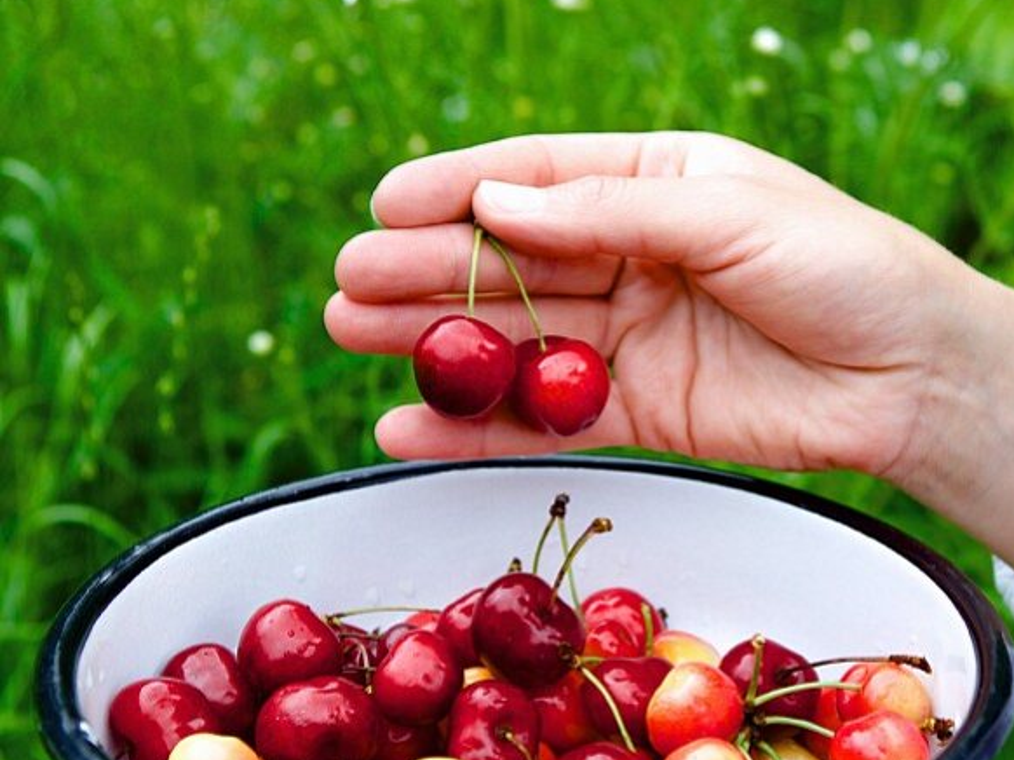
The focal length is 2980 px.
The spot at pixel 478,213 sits 27 inches from the camera.
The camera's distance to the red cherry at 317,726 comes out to 25 inches.
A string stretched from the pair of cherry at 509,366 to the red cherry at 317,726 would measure 4 inches.
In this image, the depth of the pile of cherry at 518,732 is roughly 25 inches.
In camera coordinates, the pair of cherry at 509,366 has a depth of 27 inches.
